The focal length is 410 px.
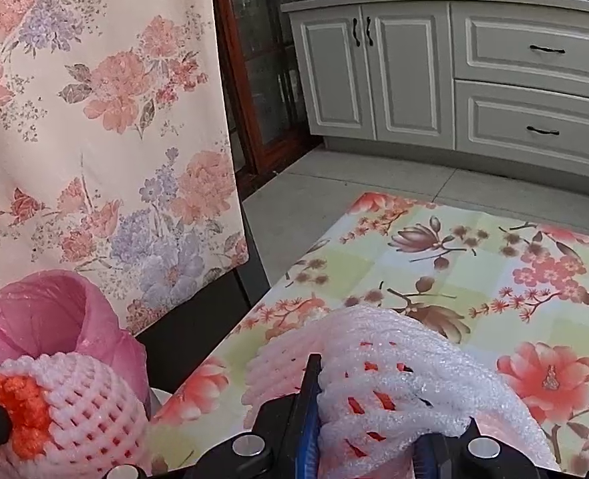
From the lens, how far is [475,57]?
1340mm

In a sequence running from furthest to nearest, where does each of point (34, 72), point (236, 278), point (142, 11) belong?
point (236, 278) > point (142, 11) > point (34, 72)

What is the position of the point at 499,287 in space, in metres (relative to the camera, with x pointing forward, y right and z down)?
(0.320, 0.175, 0.040)

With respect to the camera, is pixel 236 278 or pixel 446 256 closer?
pixel 446 256

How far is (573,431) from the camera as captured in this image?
0.20 m

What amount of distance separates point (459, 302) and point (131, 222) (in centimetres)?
46.3

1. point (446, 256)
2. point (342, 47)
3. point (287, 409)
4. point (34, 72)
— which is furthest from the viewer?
point (342, 47)

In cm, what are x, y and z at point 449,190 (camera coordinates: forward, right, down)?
(158.1, 62.0, -20.8)

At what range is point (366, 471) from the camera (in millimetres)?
86

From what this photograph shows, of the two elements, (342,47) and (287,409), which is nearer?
(287,409)

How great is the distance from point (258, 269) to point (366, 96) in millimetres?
1197

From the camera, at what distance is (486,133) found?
1.49 meters

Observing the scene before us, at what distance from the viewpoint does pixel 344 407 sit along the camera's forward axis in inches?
3.58

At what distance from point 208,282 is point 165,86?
33.9 cm

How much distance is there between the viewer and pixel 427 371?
3.47 inches

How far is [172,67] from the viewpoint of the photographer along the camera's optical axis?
57.1cm

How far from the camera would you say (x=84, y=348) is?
26.2 centimetres

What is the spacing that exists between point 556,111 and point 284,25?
1.42 metres

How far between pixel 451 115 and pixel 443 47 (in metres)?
0.29

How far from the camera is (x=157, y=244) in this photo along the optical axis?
24.35 inches

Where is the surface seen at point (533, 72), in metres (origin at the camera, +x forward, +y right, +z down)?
(1.225, 0.834, -0.630)

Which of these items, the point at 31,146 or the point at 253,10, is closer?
the point at 31,146

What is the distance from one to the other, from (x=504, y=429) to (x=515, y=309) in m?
0.23
